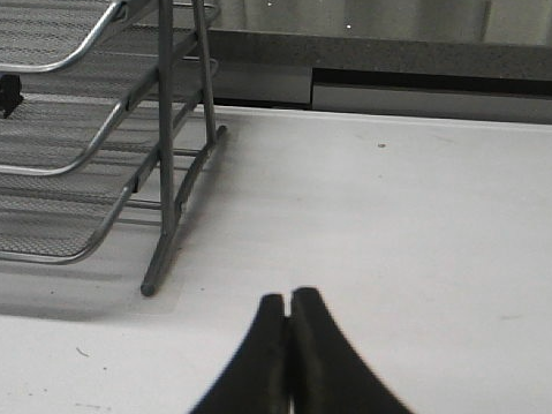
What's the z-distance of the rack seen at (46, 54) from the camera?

32.4 cm

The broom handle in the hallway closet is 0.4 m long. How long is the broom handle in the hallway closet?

0.4 m

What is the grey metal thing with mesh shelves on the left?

A tiered wire mesh rack

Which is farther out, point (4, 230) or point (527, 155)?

point (527, 155)

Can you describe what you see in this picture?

A grey metal rack with mesh tiers stands on the left of a mostly bare white surface, with the dark tips of my gripper blurred at the bottom.

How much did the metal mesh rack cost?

I can't tell its price from the photo.

